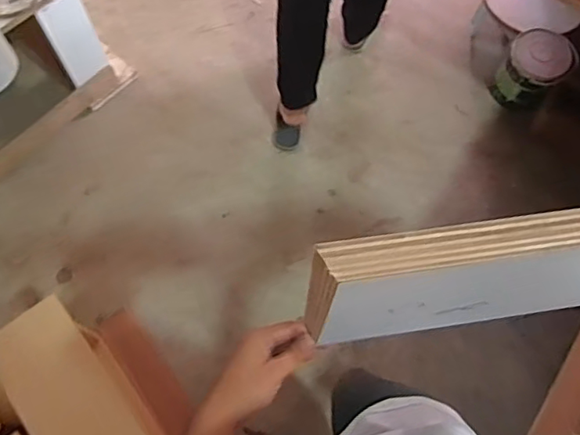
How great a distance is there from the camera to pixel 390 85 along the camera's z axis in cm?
181.7

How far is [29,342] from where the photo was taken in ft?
3.705

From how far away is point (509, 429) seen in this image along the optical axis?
1487 millimetres

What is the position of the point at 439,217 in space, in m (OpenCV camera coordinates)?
(0.450, -0.002, 1.642)

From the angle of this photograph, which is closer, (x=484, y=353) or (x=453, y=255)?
(x=453, y=255)

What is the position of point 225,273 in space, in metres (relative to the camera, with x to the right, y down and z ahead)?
(-0.175, 0.150, 1.545)

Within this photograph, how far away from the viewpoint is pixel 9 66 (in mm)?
1192

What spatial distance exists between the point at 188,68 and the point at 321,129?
512mm

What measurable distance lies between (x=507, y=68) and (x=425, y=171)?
1.358 feet

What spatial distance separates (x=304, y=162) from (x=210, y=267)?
1.411 feet

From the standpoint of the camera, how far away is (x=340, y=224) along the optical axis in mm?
1654

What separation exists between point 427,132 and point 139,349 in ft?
3.470

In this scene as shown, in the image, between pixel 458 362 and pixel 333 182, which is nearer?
pixel 458 362

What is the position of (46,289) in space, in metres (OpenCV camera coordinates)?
(-0.665, 0.195, 1.576)

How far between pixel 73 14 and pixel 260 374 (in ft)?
4.212

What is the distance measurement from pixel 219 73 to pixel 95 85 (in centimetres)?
39.0

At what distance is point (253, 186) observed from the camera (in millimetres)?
1634

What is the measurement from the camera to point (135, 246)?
5.293ft

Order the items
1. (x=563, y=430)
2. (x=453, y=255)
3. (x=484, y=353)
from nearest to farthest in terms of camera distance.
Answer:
(x=453, y=255) < (x=563, y=430) < (x=484, y=353)

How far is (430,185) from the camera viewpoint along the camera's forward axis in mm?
1673

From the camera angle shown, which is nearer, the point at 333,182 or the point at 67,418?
the point at 67,418

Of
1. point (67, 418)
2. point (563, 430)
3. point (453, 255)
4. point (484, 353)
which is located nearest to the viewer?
point (453, 255)

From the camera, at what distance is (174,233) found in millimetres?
1619
